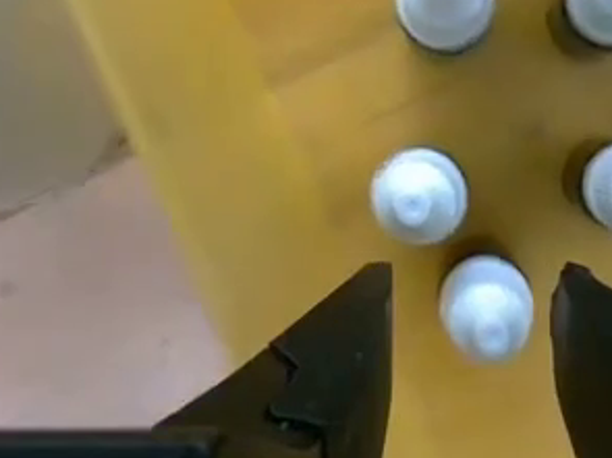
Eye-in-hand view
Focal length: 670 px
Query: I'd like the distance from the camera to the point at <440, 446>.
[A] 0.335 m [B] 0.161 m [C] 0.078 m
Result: B
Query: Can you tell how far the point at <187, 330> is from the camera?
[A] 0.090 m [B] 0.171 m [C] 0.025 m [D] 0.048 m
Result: B
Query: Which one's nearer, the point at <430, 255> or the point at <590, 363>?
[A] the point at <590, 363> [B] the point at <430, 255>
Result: A
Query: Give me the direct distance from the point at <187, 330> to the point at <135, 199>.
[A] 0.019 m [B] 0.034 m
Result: B
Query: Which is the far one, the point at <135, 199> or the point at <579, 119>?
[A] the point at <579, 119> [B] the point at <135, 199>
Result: B
